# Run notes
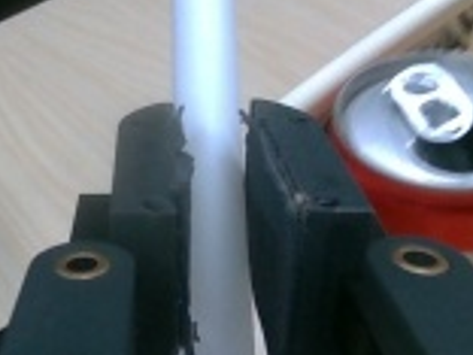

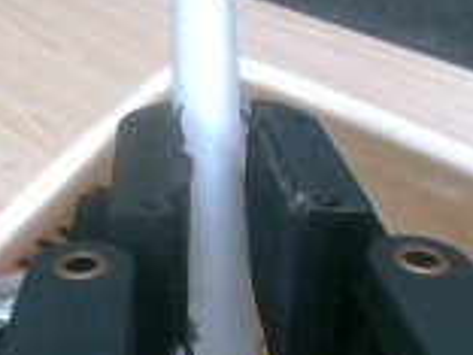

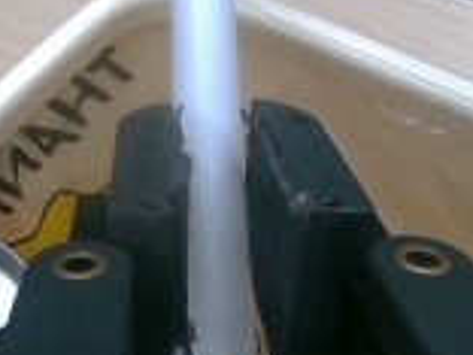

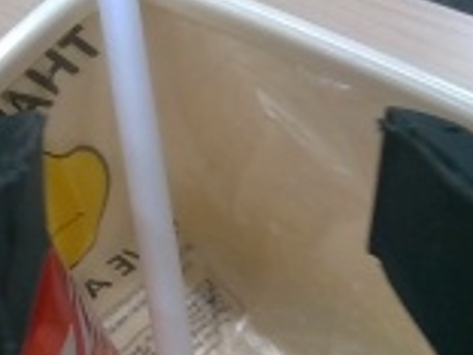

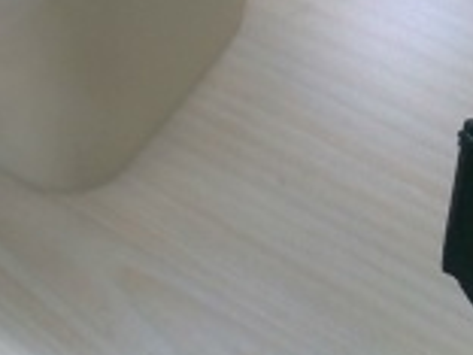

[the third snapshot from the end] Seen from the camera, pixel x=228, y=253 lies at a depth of 90 mm.
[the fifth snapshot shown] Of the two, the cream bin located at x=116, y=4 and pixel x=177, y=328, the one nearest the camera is the cream bin located at x=116, y=4.
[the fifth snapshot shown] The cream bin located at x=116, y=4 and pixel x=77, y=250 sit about 94 mm from each other.
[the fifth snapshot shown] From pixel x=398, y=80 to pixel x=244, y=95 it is 71 mm.
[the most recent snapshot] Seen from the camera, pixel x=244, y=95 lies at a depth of 283 mm.
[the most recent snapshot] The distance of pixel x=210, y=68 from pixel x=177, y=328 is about 118 mm.
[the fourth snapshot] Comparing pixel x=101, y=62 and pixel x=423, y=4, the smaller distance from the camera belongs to pixel x=101, y=62.
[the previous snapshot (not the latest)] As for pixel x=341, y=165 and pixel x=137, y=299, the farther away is pixel x=137, y=299.
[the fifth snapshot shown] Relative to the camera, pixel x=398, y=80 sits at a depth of 300 mm.
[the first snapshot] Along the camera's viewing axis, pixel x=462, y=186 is 164 mm out.
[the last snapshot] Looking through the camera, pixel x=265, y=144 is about 270 mm away.
